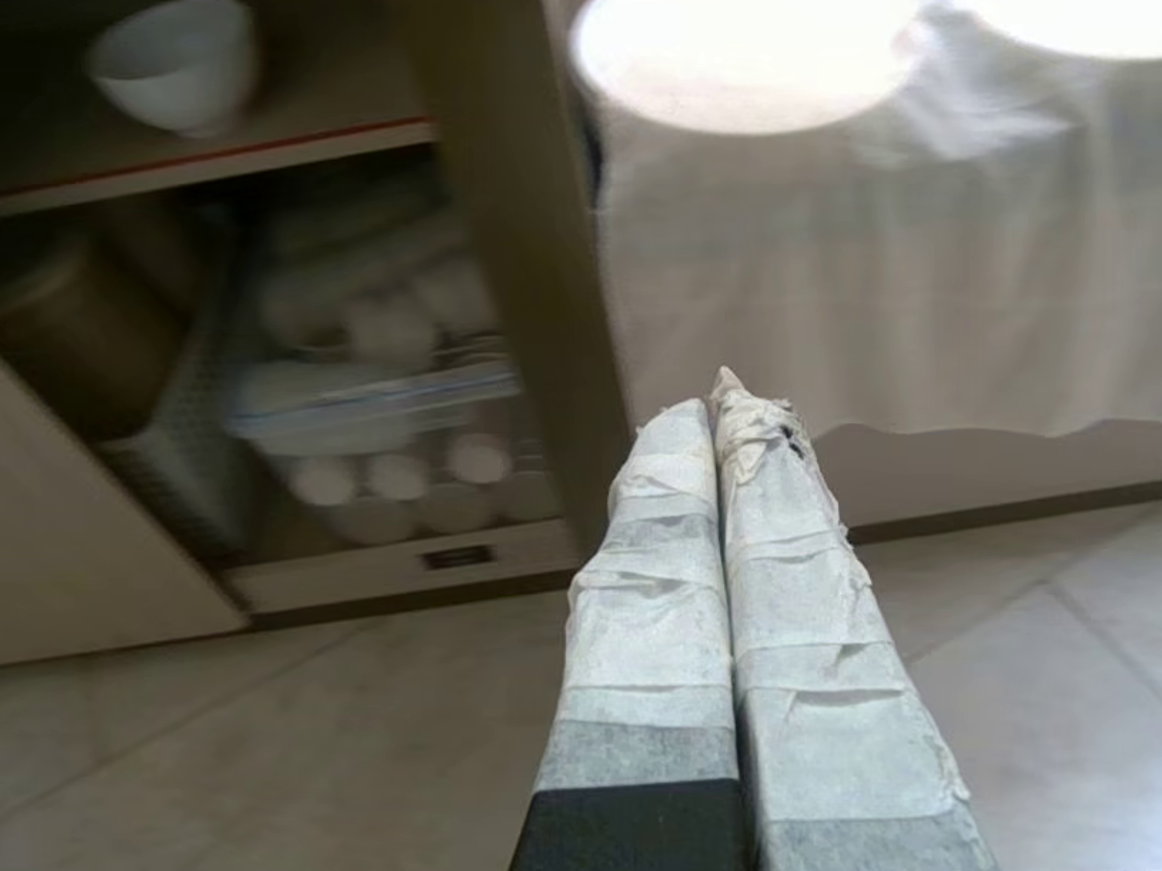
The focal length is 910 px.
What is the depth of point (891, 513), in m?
0.93
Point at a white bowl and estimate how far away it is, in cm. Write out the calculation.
Position in the image: (168, 96)
Edges: (87, 66), (257, 66)
Size in the image = 257 - 87 = 170 px
True size ≈ 12.1 cm
Depth = focal length · true size / size in the image = 910 · 12.1 / 170 = 64.8 cm
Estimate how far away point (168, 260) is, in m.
0.91
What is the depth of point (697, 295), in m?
0.67
